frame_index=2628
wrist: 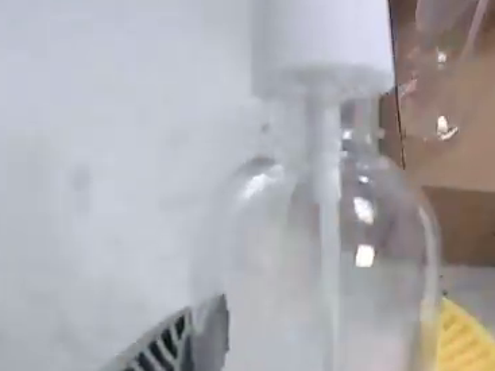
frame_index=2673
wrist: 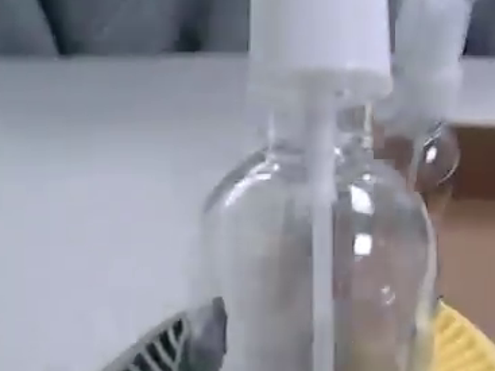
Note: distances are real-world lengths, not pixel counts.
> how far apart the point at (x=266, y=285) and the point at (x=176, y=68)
Best guess: 16 inches.
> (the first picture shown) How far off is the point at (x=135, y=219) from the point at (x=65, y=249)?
Roughly 1 inch in a straight line.
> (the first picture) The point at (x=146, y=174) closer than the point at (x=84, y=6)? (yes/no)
yes
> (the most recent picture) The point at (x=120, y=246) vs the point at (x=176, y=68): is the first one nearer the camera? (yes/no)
yes
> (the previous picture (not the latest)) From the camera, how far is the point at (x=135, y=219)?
Close to 10 inches.
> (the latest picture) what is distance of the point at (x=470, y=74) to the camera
The camera is 21 inches from the point at (x=470, y=74).
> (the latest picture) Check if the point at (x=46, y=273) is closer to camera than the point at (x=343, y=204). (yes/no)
no
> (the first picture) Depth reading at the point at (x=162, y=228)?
10 inches from the camera.
